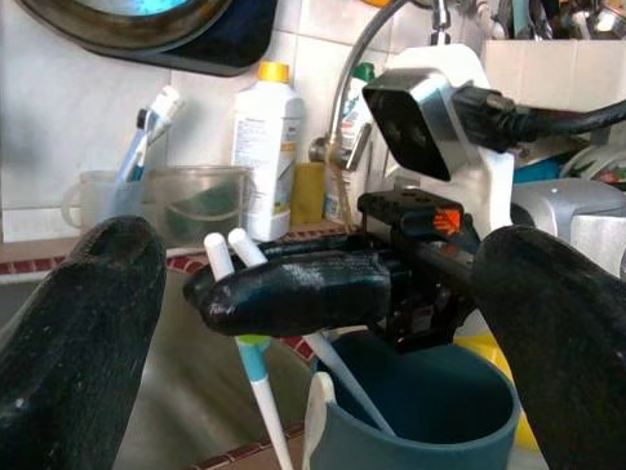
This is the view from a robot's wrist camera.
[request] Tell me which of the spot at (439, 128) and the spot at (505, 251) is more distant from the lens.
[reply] I'd go with the spot at (439, 128).
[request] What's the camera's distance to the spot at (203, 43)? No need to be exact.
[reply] The spot at (203, 43) sits about 23 inches away.
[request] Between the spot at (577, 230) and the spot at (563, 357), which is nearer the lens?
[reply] It looks like the spot at (563, 357) is nearer.
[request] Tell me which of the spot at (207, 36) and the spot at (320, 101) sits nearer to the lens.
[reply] The spot at (207, 36) is closer.
